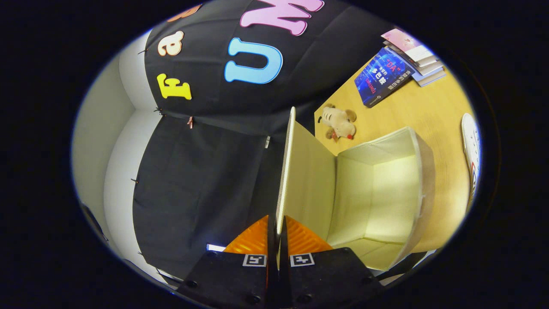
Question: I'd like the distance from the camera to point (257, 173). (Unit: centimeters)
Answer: 104.7 centimeters

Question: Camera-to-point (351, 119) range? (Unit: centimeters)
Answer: 49.5 centimeters

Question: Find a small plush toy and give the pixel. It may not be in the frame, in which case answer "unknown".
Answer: (340, 122)

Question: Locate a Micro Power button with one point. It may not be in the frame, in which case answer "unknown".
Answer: unknown

